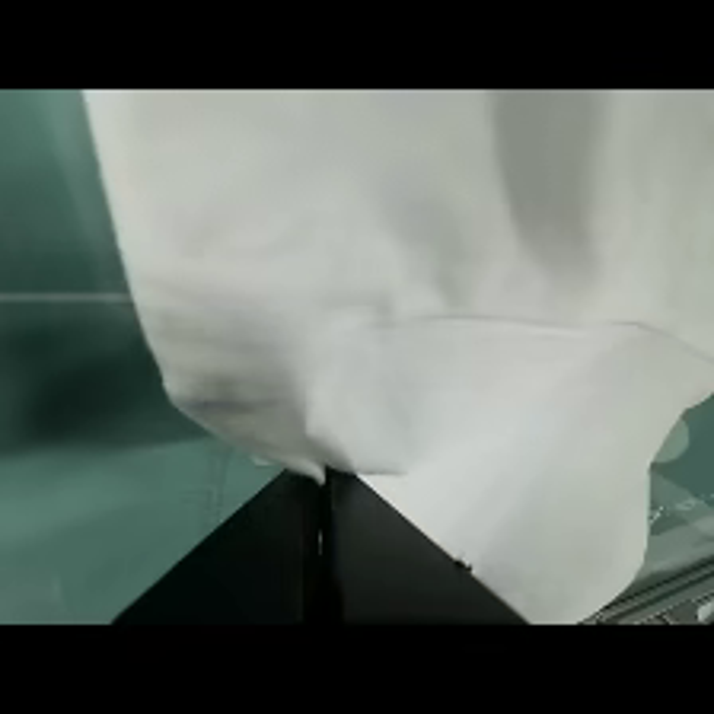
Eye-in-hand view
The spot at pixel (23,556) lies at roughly 0.16 m from the camera.
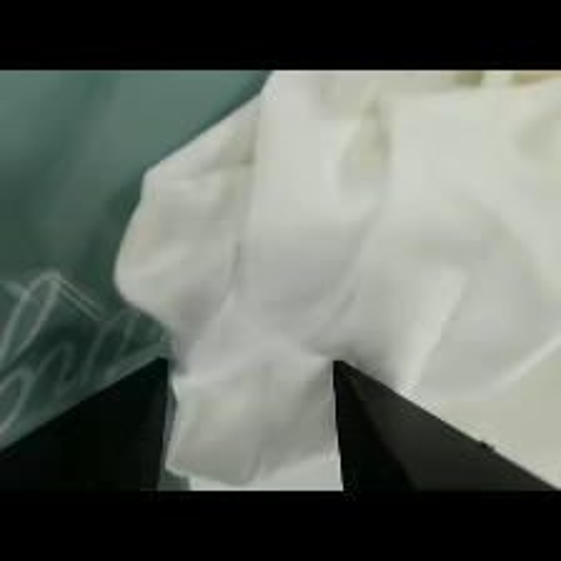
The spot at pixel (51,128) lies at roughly 0.12 m from the camera.
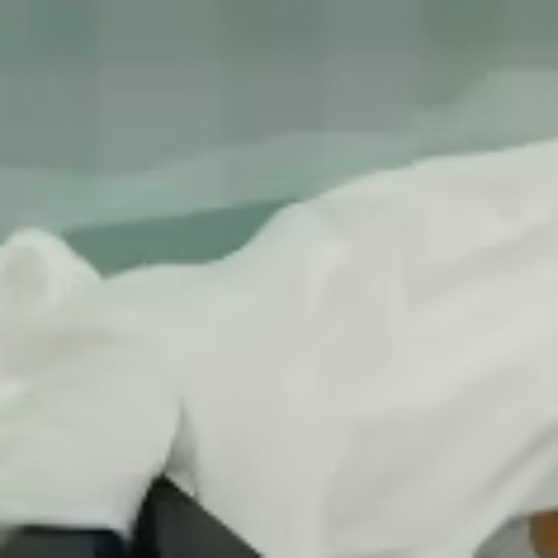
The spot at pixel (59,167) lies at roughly 0.28 m from the camera.
